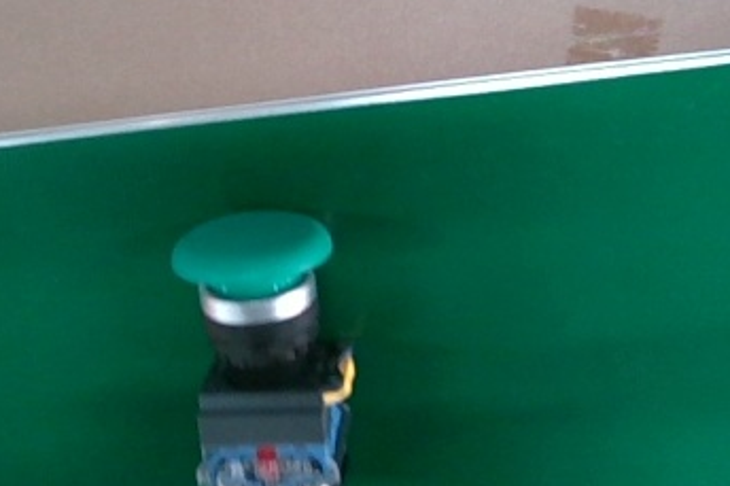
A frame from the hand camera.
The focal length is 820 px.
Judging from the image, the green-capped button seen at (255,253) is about 4.0 centimetres long.
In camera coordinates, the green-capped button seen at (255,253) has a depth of 20.3 centimetres.
